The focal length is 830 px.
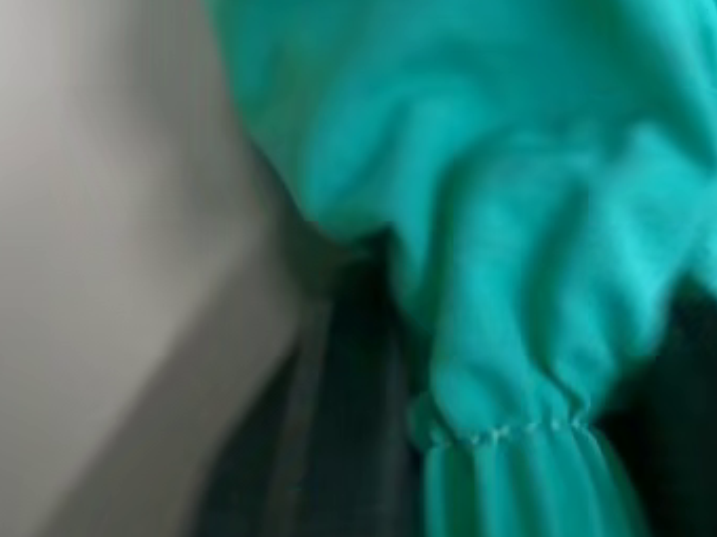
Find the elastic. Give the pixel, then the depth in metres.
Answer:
(517,483), 0.069 metres

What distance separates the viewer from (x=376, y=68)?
0.077 meters

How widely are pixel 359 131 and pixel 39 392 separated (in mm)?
42

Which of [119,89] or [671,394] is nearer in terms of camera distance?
[671,394]

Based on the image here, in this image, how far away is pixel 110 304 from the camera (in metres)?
0.093

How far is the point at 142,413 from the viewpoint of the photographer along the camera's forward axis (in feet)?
0.297

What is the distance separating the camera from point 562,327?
2.77 inches

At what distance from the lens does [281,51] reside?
84 millimetres

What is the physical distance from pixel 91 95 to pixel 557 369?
2.43 inches

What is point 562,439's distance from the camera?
0.070m

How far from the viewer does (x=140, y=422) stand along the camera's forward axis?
90 mm

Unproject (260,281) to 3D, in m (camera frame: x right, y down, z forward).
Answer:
(-0.011, 0.001, 0.098)

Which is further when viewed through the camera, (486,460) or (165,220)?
(165,220)

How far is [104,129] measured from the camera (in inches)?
3.82

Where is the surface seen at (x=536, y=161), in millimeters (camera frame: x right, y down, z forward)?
(16, -10, 74)

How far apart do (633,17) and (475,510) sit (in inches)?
1.77
